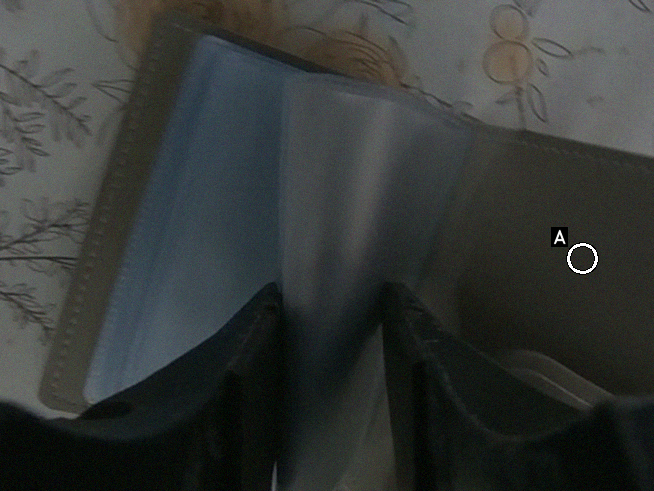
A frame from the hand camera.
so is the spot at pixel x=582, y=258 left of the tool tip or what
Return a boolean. false
